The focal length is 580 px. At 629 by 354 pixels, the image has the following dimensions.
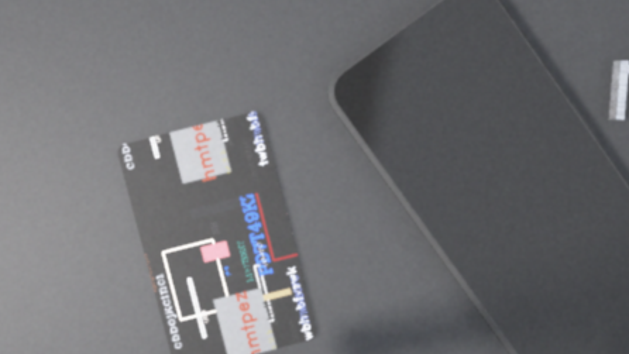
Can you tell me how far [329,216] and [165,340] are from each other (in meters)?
0.076

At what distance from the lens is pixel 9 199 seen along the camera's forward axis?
212mm

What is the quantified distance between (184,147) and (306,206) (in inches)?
1.94

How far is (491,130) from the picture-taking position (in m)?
0.205

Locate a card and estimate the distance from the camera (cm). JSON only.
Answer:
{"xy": [217, 241], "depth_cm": 21.2}

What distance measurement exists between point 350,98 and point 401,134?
0.022 metres

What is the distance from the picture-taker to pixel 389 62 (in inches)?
8.05

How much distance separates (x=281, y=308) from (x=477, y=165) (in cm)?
8.7

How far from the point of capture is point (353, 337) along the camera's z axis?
8.43 inches

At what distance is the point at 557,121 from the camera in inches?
8.08

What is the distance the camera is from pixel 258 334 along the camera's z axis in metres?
0.213

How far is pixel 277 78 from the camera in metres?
0.212

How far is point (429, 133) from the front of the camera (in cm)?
20.5

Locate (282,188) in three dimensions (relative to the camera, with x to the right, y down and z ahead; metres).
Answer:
(-0.012, 0.004, 0.213)

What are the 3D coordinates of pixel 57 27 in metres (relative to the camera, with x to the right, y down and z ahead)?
(-0.092, -0.054, 0.212)
